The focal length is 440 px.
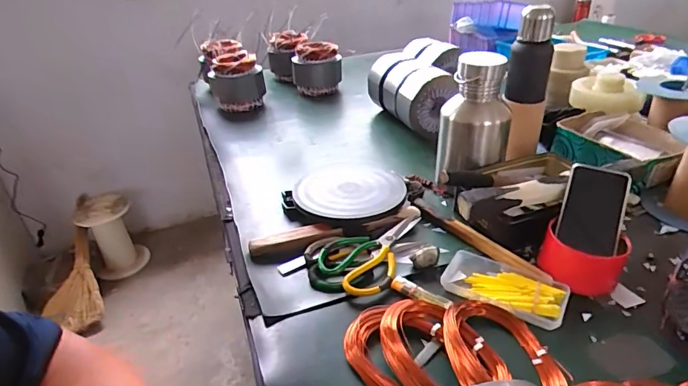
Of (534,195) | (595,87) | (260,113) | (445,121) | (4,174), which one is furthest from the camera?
(4,174)

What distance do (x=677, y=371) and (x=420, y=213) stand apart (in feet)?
1.280

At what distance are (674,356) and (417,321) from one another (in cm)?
29.7

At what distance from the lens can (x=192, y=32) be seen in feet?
4.997

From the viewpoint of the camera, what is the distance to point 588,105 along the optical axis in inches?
39.80

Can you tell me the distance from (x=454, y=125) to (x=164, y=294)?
153.5cm

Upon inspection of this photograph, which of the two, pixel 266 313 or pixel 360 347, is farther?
pixel 266 313

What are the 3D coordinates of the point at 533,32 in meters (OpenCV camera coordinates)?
(0.346, -0.293, 0.802)

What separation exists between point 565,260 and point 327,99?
0.910 meters

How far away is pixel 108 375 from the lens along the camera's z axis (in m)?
0.357

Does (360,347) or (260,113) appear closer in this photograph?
(360,347)

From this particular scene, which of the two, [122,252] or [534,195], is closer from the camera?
[534,195]

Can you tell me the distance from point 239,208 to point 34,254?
5.388ft

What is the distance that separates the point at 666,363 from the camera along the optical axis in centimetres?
51.0

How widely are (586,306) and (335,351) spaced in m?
0.335

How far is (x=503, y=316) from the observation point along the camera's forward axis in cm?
55.9

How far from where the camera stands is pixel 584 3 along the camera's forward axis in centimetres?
221.5

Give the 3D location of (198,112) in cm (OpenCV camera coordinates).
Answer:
(-43.1, -23.9, 130.6)

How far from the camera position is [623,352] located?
0.523m

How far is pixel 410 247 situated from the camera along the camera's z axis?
68.4cm

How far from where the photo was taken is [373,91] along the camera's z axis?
1143mm

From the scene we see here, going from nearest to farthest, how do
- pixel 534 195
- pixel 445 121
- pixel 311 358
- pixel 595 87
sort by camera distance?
1. pixel 311 358
2. pixel 534 195
3. pixel 445 121
4. pixel 595 87

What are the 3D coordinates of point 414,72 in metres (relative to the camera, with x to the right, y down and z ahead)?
(0.170, -0.289, 1.055)
